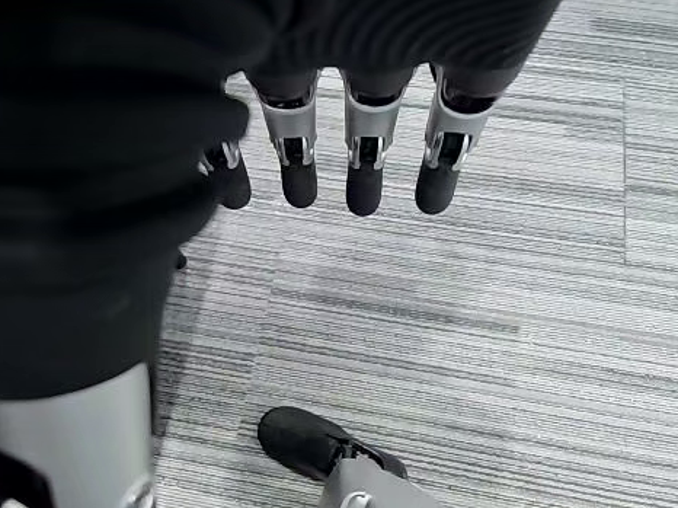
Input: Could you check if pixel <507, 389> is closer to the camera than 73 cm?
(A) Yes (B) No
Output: A
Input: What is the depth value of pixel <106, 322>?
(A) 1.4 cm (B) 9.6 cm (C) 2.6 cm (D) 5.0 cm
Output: B
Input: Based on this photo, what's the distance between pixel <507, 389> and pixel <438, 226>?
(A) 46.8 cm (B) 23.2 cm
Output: B
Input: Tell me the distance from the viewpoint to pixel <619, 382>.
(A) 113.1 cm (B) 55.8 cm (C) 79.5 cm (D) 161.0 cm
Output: B
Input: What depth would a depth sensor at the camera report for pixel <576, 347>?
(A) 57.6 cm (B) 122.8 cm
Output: A
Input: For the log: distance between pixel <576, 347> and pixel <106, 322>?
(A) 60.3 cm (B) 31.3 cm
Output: A
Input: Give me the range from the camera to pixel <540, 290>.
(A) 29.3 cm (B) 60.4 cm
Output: B
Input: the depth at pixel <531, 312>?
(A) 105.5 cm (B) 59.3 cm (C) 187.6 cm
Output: B
